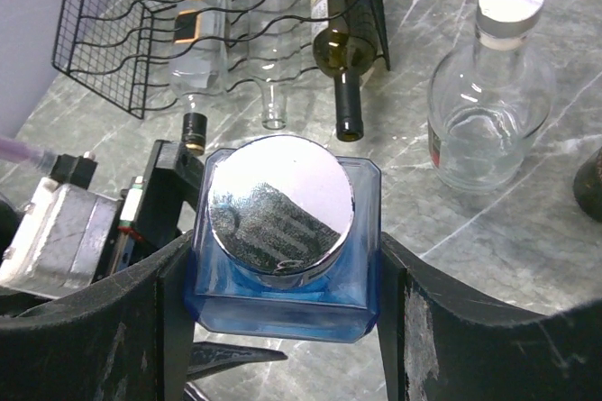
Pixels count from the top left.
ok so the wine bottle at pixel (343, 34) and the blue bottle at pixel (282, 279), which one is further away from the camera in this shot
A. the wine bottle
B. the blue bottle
A. the wine bottle
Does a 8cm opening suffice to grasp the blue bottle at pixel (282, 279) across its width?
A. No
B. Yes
B. Yes
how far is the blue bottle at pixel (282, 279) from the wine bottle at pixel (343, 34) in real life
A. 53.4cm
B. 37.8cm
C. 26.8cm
B. 37.8cm
